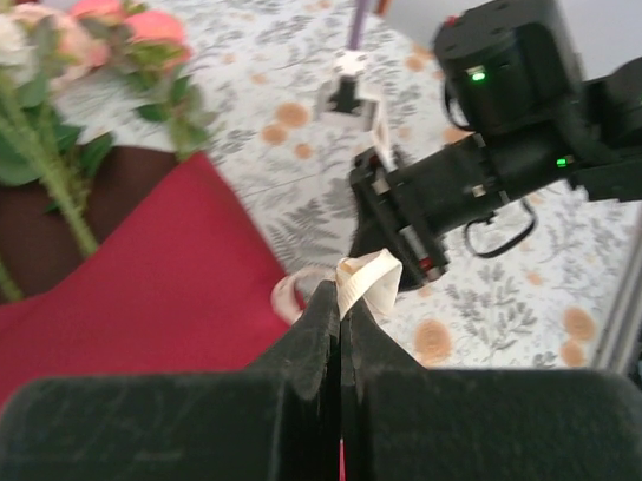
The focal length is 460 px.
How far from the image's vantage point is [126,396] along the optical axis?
34 millimetres

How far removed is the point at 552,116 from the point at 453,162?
0.07 meters

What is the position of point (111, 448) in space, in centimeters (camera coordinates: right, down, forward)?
(-1.4, 1.4, 3.1)

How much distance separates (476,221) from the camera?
0.33m

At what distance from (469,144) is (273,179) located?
24.5 centimetres

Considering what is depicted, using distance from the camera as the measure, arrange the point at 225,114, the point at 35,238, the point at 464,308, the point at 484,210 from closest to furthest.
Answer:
the point at 484,210, the point at 35,238, the point at 464,308, the point at 225,114

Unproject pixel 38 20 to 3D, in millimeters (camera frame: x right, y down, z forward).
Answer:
(-269, -210, 443)

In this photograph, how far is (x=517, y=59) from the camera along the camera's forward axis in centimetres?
25.0

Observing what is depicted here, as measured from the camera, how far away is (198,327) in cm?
36.7

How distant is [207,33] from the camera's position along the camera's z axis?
589 millimetres

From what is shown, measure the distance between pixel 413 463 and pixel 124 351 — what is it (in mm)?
350

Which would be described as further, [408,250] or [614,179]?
[408,250]

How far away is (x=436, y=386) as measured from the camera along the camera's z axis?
0.107 feet

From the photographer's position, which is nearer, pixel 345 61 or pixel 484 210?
pixel 345 61

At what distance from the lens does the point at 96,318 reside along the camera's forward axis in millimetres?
343

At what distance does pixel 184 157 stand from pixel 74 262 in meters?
0.15

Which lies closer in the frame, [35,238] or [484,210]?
[484,210]

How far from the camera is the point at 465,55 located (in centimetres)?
25.3

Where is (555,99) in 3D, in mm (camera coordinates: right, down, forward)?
(136, -82, 261)

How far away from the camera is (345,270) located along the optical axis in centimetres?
14.1

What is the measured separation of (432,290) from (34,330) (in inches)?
13.76

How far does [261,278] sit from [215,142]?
0.611ft

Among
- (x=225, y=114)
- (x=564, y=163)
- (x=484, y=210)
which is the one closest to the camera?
(x=564, y=163)
